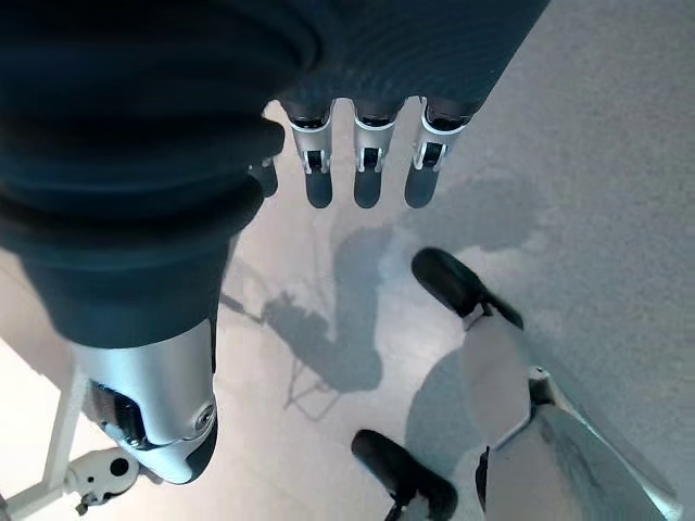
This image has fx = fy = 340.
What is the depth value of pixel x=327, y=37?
approximately 71 millimeters

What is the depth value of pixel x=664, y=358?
approximately 477 millimeters

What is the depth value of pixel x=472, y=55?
approximately 82 millimeters

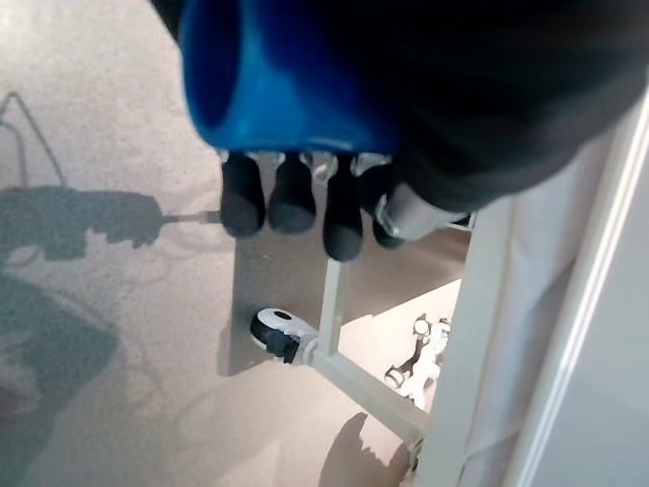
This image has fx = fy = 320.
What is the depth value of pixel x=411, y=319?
approximately 1249 millimeters

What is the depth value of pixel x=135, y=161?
approximately 470 millimeters

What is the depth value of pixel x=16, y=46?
approximately 349 millimeters

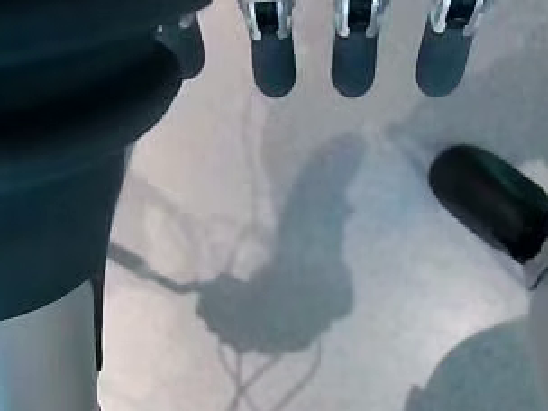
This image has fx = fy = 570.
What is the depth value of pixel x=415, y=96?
approximately 579 millimeters

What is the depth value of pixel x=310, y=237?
approximately 631 millimeters

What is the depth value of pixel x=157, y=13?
approximately 73 millimeters

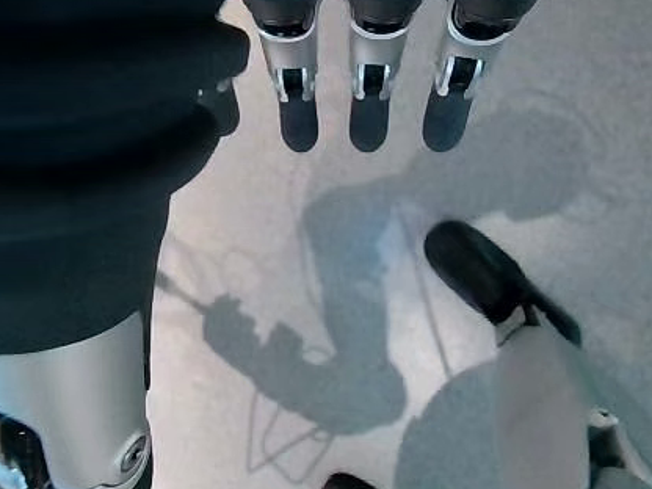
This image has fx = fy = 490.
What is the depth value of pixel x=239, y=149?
approximately 674 millimeters

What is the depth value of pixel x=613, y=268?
approximately 539 millimeters

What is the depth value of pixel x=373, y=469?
approximately 628 millimeters

